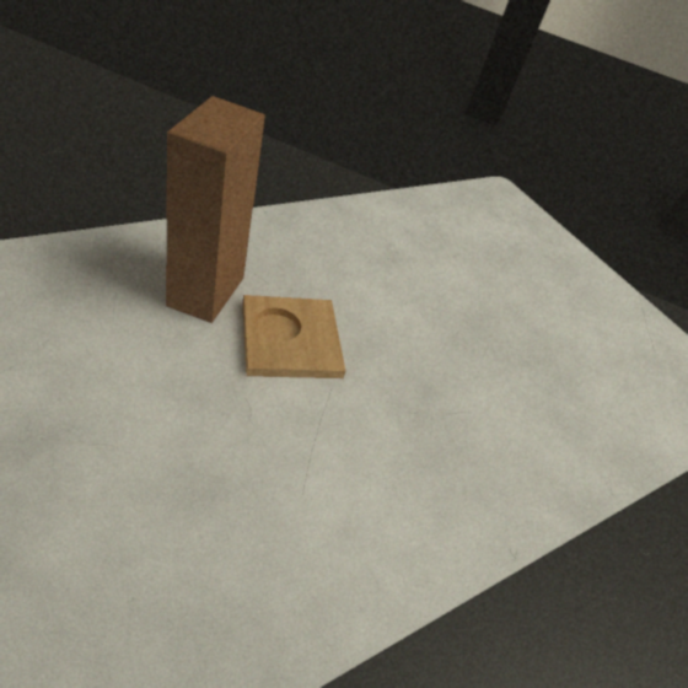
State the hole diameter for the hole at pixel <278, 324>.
3.1cm
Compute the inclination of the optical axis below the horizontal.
44 deg
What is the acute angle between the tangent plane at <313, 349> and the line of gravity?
90 deg
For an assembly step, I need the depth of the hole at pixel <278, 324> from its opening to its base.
0.6cm
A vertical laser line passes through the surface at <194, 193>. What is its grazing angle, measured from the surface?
0 deg
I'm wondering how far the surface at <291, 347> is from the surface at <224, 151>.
12.8cm
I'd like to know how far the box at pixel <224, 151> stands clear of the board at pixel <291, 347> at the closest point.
0.9cm
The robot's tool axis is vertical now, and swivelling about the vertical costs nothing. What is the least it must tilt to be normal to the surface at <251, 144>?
90 deg
